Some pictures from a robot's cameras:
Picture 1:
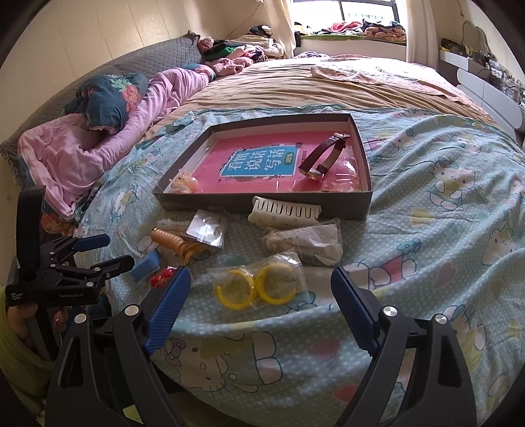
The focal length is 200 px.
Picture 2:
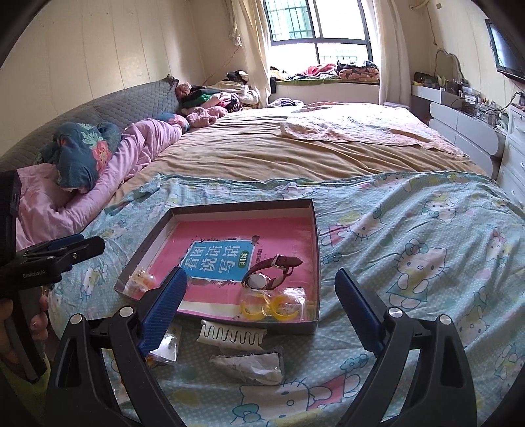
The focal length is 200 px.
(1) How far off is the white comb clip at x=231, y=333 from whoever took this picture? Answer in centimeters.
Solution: 18.9 cm
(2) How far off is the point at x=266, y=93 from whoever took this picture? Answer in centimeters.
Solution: 217.1 cm
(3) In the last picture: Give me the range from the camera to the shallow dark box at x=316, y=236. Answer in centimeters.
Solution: 28.5 cm
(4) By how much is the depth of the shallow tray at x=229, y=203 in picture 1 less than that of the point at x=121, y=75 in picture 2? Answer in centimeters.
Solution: 100.7 cm
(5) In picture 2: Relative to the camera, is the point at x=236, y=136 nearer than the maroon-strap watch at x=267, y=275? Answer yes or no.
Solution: No
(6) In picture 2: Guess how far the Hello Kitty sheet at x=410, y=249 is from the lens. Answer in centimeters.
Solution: 23.9 cm
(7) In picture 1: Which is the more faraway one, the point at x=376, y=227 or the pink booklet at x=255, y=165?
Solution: The pink booklet at x=255, y=165
